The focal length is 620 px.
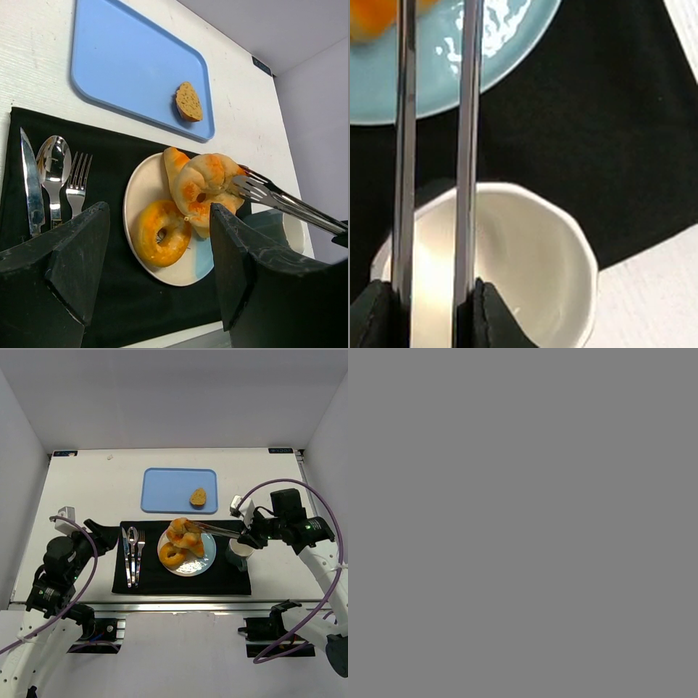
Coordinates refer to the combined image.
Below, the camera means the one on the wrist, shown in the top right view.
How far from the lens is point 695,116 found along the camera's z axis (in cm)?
33.6

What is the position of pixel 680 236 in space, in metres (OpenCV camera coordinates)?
(0.087, 0.035, 0.353)

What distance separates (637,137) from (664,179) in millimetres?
26

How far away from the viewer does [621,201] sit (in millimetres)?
329

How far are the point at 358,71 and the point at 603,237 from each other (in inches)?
5.98

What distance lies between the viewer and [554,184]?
1.062 ft

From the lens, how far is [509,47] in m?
0.314

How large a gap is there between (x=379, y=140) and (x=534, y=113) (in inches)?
3.17

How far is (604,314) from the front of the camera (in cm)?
34.4

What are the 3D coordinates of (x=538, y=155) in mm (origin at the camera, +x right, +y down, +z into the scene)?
(7, -9, 323)

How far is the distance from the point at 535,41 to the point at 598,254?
0.115m

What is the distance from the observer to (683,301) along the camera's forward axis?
0.354 m

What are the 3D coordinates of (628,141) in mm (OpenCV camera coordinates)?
(54, -16, 330)

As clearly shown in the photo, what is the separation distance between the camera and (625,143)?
33.0cm

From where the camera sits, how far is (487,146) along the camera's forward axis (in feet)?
1.045

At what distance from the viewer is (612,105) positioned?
329mm
